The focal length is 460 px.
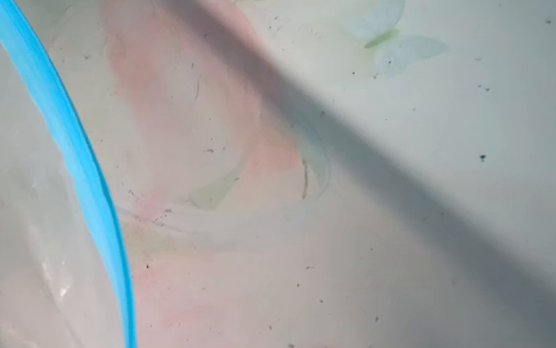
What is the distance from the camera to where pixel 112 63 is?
25.0 centimetres

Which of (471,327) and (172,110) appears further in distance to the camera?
(172,110)

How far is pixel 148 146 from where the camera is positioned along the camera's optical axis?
22.9 cm

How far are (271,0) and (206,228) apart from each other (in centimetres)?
12.4

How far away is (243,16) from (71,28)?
0.101 meters

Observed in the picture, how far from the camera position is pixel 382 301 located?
0.202 metres

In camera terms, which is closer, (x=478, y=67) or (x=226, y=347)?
(x=226, y=347)

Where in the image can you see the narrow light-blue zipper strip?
[39, 80]

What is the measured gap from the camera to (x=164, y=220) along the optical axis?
213mm

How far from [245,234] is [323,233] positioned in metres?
0.033

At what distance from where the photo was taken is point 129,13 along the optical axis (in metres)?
0.263

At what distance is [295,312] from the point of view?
0.651ft

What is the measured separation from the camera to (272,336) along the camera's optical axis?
19.4 centimetres

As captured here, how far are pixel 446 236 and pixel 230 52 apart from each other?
0.421 ft

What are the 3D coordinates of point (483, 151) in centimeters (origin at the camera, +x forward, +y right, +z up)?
(22.9, 8.0, 0.7)

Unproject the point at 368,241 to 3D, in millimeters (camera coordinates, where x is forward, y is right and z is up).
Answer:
(212, 34, -28)

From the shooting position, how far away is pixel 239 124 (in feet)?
0.768
